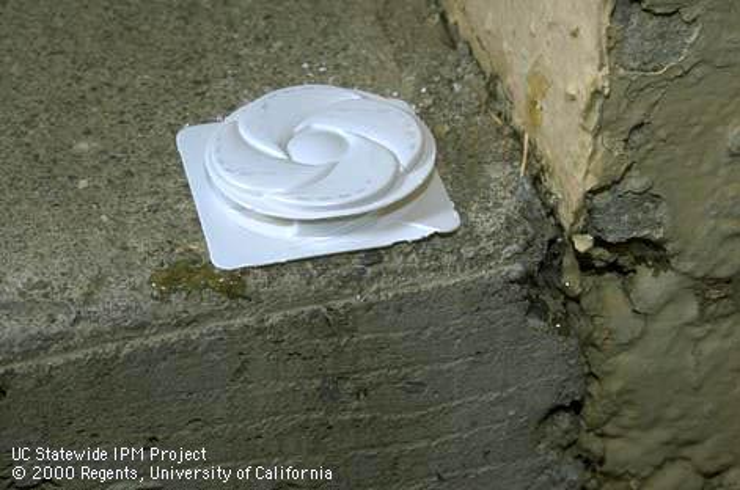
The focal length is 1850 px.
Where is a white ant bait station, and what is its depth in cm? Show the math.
Position in the image: (313, 176)
Edge pixels: (190, 182), (435, 173)
Size in pixels = √((435 − 190)² + (182 − 173)²) = 245 px
Physical size ≈ 6.0 cm
Distance from the camera = focal length × physical size / size in pixels = 1850 × 6.0 / 245 = 45.3 cm
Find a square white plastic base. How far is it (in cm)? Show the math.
Position in the image: (300, 247)
Edge pixels: (197, 206), (454, 228)
Size in pixels = √((454 − 197)² + (228 − 206)²) = 258 px
Physical size ≈ 6.2 cm
Distance from the camera = focal length × physical size / size in pixels = 1850 × 6.2 / 258 = 44.5 cm
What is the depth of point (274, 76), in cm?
49.2
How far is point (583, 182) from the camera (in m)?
0.438
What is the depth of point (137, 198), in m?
0.455
